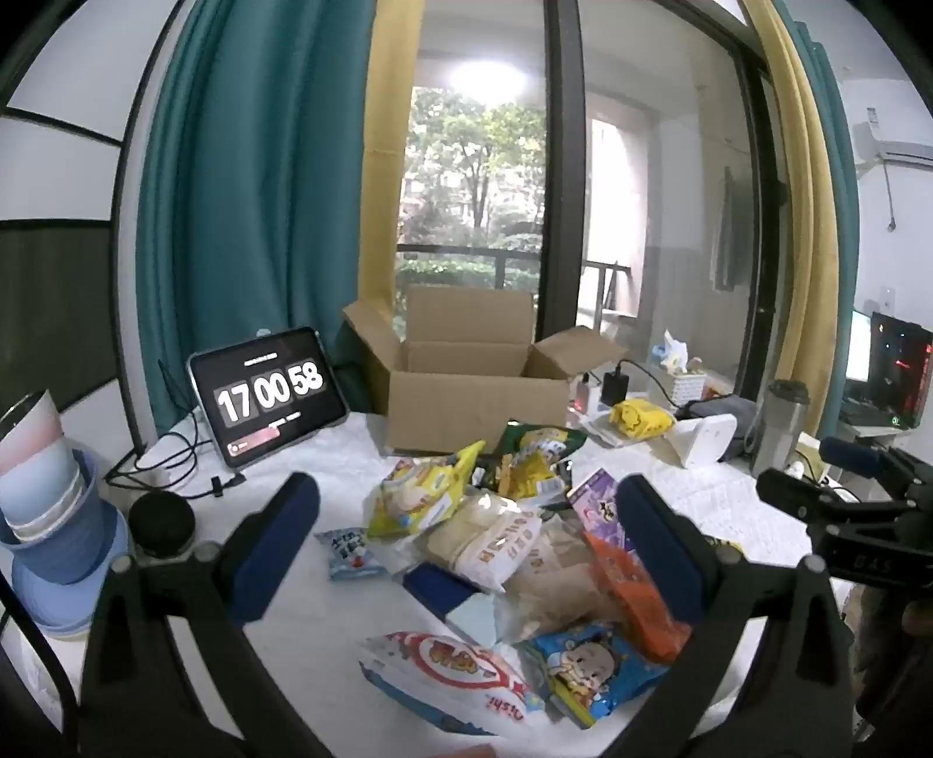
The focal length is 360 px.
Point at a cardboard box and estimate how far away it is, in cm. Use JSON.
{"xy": [442, 396], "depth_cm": 49.6}
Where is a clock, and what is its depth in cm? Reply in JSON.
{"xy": [270, 390], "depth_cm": 49.9}
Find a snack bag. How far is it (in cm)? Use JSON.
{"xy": [351, 559], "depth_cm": 28.8}
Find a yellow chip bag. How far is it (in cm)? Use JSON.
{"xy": [423, 493], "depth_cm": 31.2}
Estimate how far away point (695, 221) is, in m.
0.82
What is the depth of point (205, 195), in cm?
41.4
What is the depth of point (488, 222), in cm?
73.0
